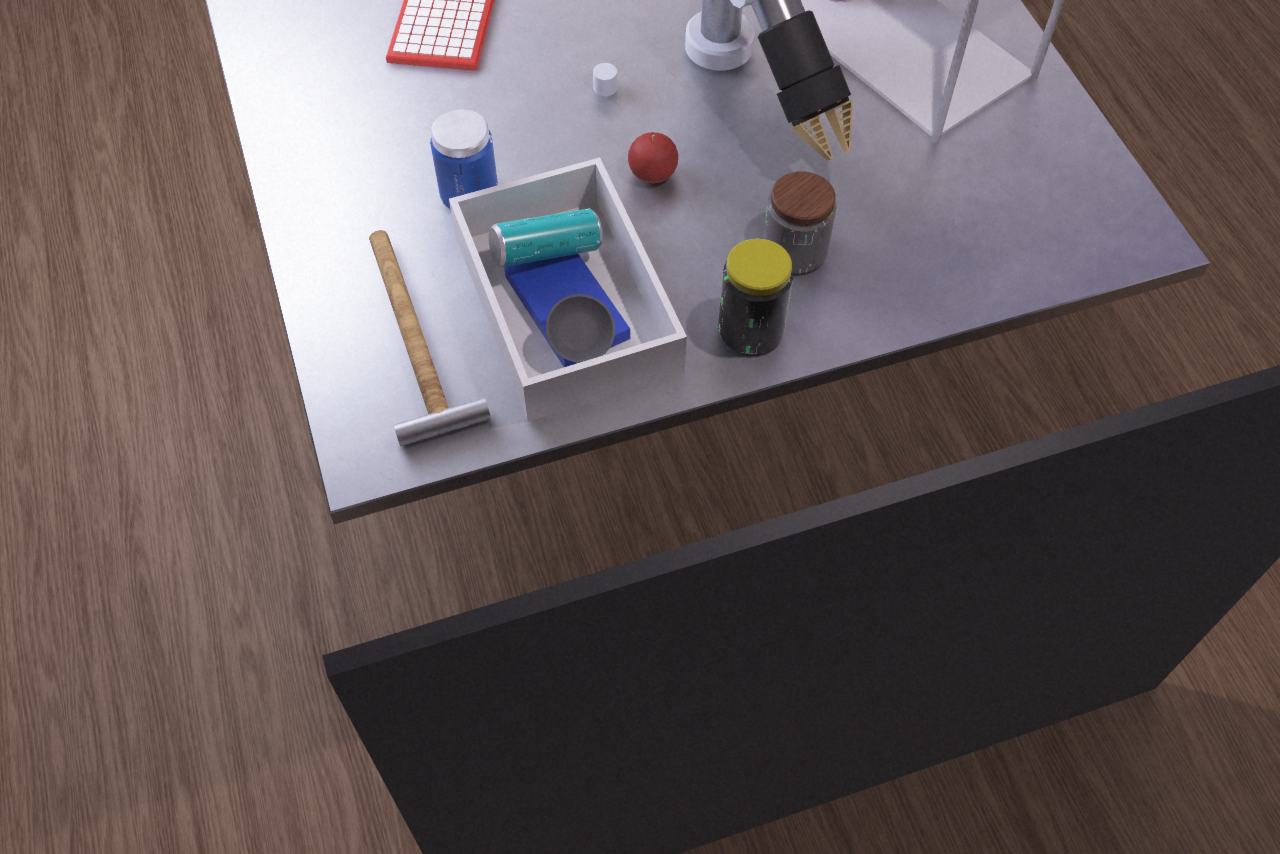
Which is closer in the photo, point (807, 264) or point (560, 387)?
point (560, 387)

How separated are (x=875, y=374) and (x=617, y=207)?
3.212 feet

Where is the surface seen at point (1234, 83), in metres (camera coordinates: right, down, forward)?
(1.304, -0.753, 2.887)

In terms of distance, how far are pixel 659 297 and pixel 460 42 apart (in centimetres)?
57.2

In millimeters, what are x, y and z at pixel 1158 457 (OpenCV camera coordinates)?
(509, 30, 1291)

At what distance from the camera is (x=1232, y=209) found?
2695 millimetres

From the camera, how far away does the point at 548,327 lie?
1.559 m

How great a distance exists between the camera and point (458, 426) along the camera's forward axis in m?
1.538

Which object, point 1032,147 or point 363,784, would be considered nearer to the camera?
point 1032,147

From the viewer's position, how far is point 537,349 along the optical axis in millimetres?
1610

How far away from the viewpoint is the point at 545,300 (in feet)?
5.321

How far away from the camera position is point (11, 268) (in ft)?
8.527

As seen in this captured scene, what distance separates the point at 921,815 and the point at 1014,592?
0.688m

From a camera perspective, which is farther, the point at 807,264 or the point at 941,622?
the point at 807,264

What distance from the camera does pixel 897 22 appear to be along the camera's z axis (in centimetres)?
191.4

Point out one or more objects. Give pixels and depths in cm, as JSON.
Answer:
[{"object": "cap", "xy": [605, 79], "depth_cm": 181.5}]

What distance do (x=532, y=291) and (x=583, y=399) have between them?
6.47 inches

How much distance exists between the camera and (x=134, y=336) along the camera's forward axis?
2.514m
